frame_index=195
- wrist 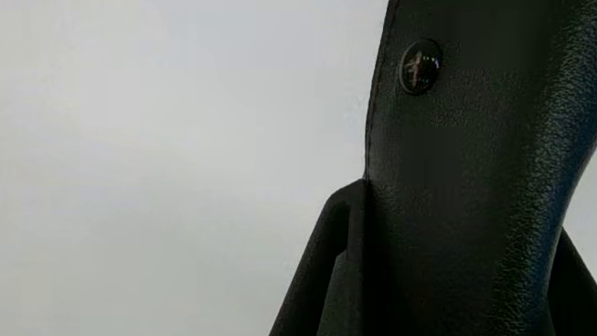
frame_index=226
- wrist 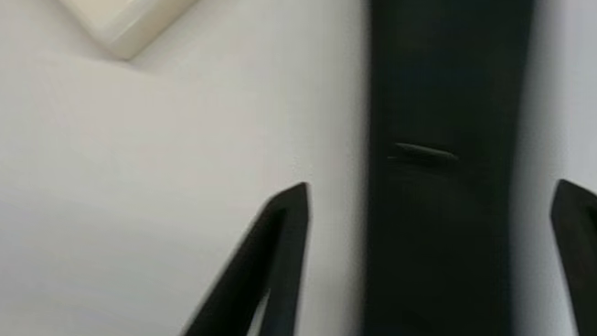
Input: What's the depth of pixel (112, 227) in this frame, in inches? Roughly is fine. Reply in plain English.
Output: Pixel (112, 227) has a depth from the camera of 11 inches.
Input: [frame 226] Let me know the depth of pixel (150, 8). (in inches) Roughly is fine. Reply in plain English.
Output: Pixel (150, 8) lies at roughly 10 inches from the camera.
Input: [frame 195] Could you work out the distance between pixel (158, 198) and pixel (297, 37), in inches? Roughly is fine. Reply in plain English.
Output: distance from pixel (158, 198) to pixel (297, 37) is roughly 4 inches
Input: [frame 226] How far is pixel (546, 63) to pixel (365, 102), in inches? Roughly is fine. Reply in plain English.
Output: The vector from pixel (546, 63) to pixel (365, 102) has a length of 4 inches.
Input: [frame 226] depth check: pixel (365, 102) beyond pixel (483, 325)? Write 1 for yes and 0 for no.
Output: 1
